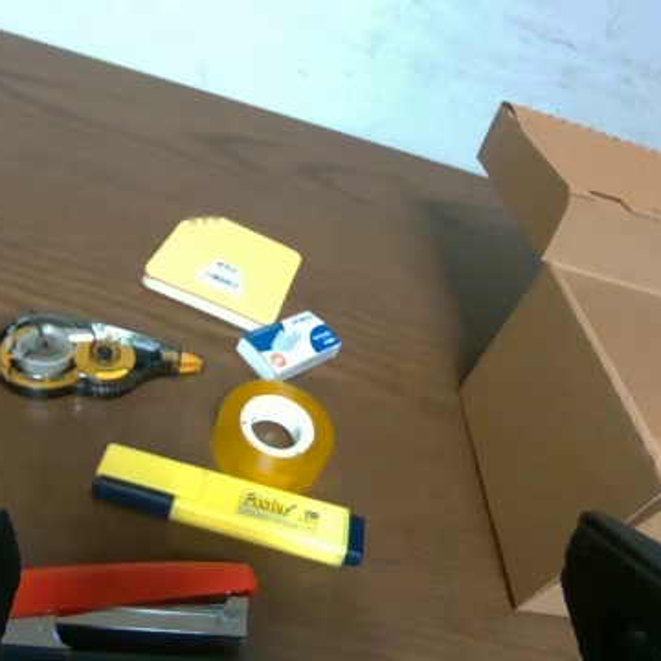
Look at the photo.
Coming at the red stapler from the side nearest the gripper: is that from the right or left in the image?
right
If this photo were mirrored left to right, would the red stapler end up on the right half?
yes
